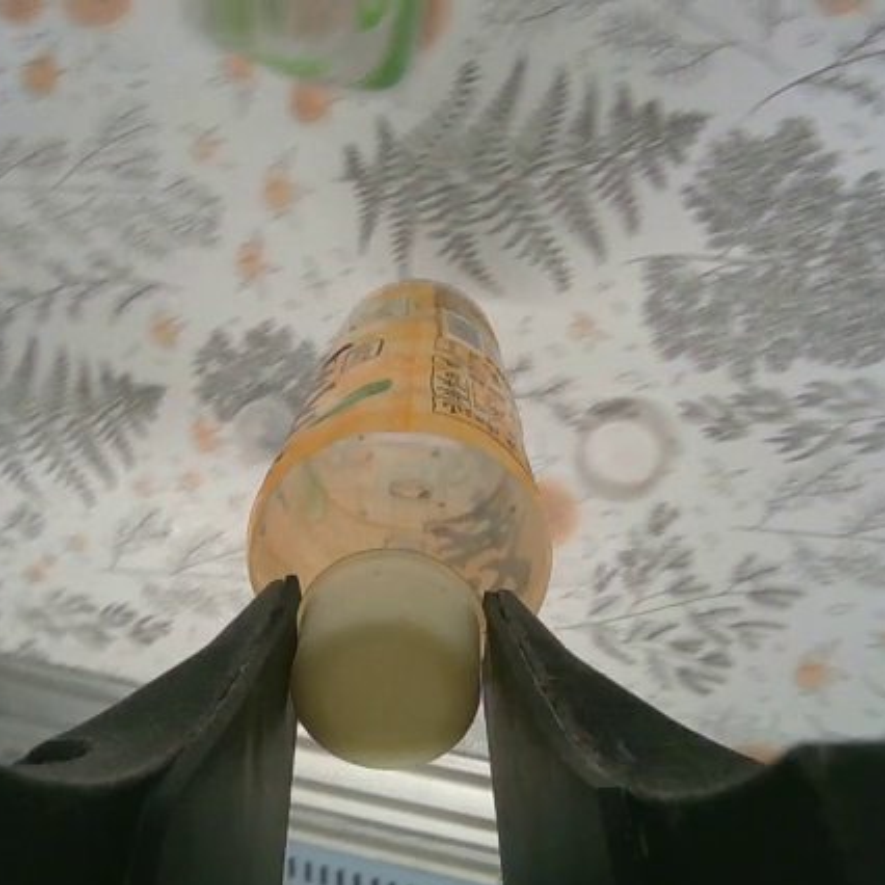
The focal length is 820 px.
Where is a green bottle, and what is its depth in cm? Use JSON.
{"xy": [345, 42], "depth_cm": 35.8}
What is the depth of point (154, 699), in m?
0.091
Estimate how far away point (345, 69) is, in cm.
36.2
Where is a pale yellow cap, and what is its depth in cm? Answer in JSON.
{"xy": [387, 684], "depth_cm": 13.0}
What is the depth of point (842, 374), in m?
0.354
